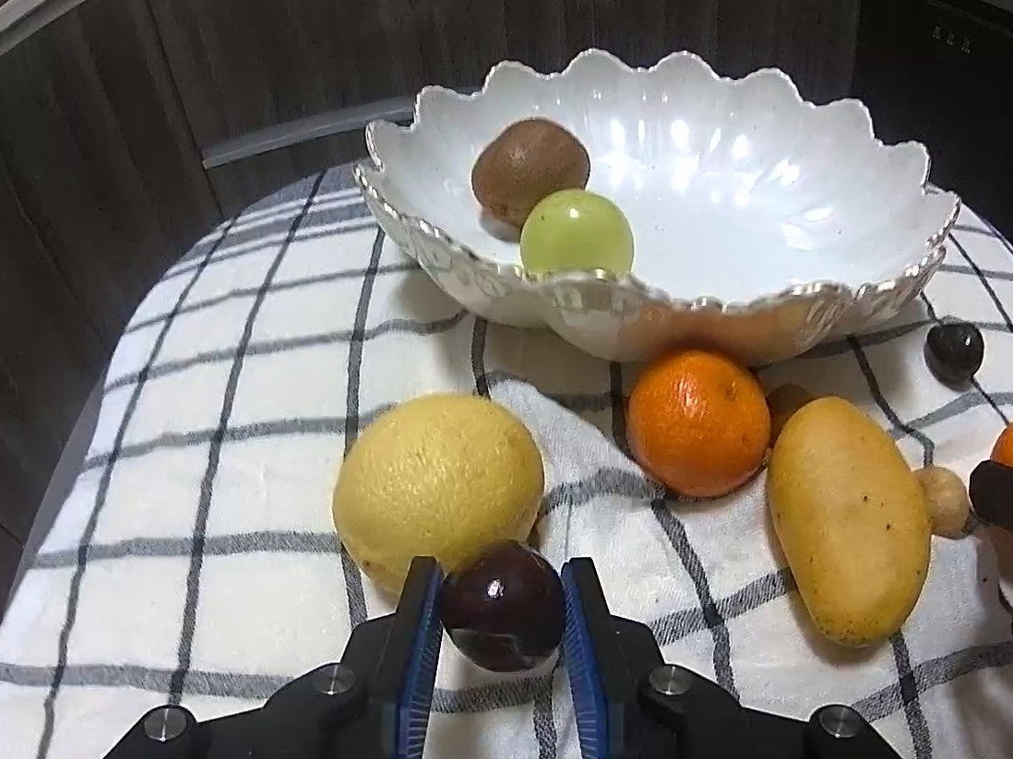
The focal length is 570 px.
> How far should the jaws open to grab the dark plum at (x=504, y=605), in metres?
0.025 m wide.
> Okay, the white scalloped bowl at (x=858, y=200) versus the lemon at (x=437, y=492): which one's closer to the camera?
The lemon, by the look of it.
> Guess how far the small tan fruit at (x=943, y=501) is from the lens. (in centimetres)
I'd estimate 14.1 cm.
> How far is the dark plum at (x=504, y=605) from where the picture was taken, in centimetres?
The camera is 10.4 cm from the dark plum at (x=504, y=605).
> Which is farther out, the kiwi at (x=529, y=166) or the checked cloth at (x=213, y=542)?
Looks like the kiwi.
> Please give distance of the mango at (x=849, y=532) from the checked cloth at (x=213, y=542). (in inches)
8.1 in
